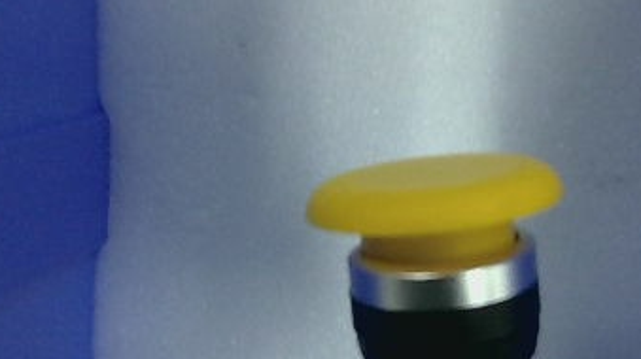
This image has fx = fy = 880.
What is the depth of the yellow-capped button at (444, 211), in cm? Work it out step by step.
Actual size ≈ 4.1 cm
Endpoints: (309, 221), (554, 203)
Size in the image = √((554 - 309)² + (221 - 203)²) = 246 px
Distance from the camera = focal length × actual size / size in the image = 880 × 4.1 / 246 = 14.7 cm
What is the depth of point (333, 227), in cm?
14.1
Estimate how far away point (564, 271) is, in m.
0.215
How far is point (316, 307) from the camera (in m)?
0.218
